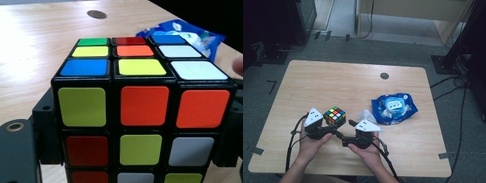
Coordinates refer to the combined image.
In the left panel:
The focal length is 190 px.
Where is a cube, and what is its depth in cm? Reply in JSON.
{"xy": [143, 109], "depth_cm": 6.4}
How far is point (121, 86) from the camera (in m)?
0.061
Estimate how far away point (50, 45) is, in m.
0.327
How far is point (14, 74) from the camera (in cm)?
26.1
